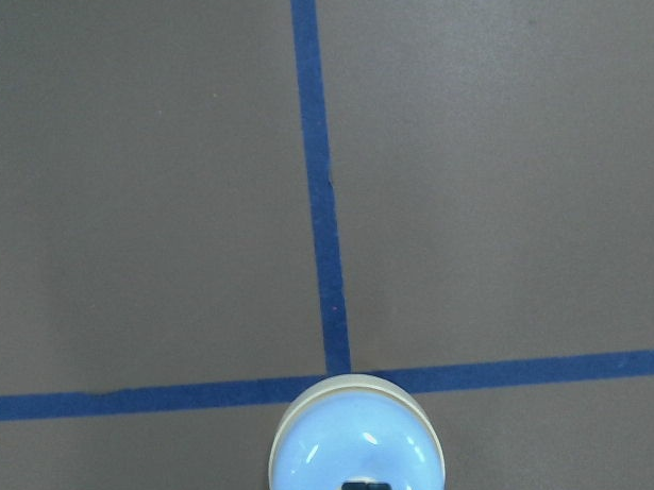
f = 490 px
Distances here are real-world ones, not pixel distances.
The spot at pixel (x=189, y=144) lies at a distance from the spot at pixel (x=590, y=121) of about 6in.
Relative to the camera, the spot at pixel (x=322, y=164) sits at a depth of 8in.
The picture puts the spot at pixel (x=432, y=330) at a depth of 8in.
